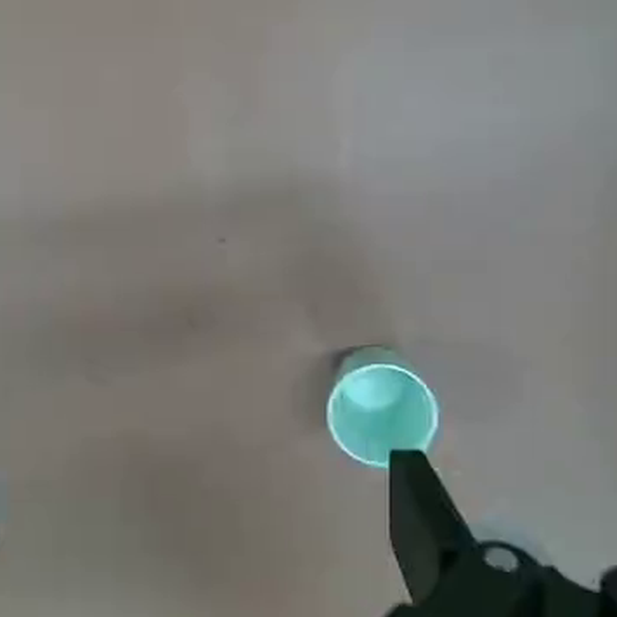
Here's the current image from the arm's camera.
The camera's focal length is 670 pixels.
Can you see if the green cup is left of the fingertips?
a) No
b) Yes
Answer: a
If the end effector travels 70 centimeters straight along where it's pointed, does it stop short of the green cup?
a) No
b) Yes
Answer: a
